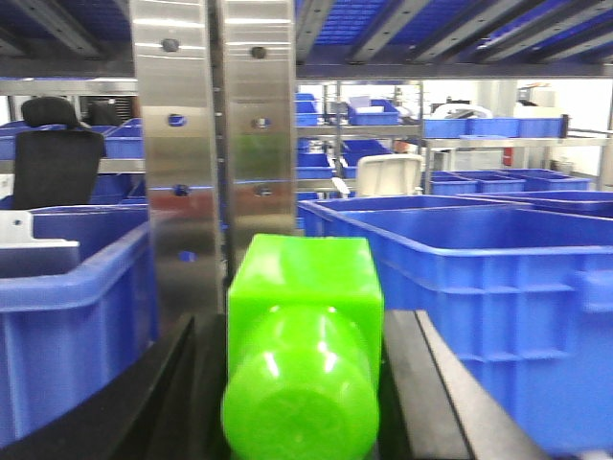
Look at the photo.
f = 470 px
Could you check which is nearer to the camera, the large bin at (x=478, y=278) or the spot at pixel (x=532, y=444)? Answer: the spot at pixel (x=532, y=444)
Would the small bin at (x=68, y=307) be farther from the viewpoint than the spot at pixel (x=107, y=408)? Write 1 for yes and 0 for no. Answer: 1
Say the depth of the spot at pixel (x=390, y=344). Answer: 9.6 cm
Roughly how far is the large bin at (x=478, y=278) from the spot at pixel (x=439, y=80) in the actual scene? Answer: 87.0 cm
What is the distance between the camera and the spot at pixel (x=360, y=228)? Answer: 54.2 cm
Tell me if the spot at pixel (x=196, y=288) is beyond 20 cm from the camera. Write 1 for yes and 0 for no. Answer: 1
